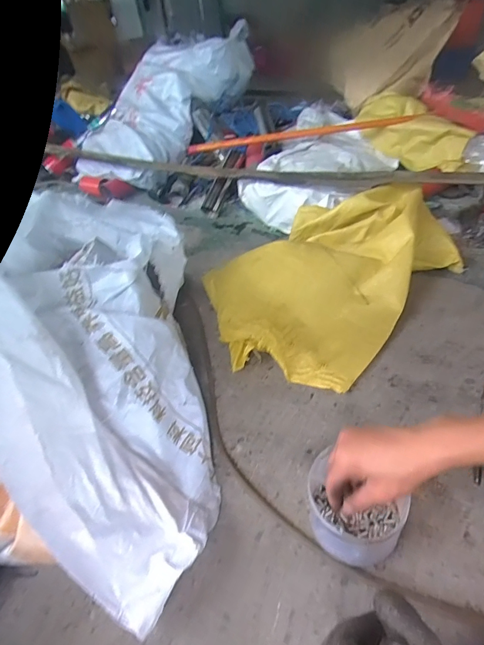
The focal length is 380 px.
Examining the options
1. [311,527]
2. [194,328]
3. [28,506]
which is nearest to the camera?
[28,506]

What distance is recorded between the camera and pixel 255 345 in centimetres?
66.7

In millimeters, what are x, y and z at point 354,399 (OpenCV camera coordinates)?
(190, 129, 647)

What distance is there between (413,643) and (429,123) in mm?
1345

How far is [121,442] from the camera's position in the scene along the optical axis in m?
0.55

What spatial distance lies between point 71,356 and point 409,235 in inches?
27.70

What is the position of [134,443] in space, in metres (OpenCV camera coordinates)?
(-0.155, 0.174, 0.553)

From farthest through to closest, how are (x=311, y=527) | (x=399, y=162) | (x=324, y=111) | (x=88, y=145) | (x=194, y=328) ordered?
1. (x=88, y=145)
2. (x=324, y=111)
3. (x=399, y=162)
4. (x=194, y=328)
5. (x=311, y=527)

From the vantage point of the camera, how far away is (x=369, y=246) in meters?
0.91

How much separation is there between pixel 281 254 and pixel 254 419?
362 millimetres

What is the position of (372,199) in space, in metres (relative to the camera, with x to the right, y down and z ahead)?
(0.310, -0.292, 0.910)

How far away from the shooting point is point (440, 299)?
827mm

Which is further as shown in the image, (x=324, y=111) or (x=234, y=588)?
(x=324, y=111)

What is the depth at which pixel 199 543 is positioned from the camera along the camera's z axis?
18.00 inches

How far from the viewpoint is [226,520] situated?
0.52 metres

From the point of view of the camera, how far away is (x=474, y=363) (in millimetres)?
684

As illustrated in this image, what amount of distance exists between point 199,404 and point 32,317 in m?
0.28

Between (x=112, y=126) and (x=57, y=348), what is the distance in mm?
1370

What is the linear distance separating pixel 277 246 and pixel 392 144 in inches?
28.89

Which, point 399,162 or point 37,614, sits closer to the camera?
point 37,614

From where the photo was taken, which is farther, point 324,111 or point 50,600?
point 324,111

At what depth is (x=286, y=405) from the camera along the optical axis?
2.163 ft

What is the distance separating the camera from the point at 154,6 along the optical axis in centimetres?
218.8
